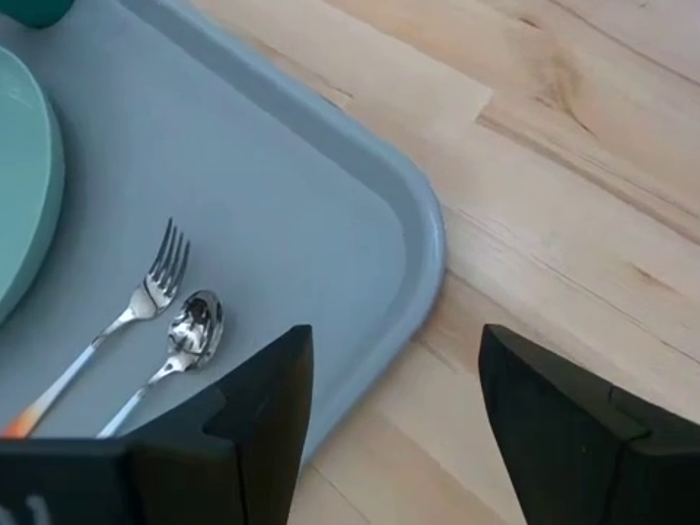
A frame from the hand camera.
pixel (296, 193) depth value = 28.6 cm
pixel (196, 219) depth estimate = 30.4 cm
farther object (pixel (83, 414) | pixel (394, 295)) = Pixel (83, 414)
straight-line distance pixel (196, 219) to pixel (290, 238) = 6.9 cm
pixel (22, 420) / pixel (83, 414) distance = 4.6 cm
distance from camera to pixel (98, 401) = 29.5 cm
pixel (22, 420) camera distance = 30.4 cm
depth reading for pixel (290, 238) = 28.1 cm
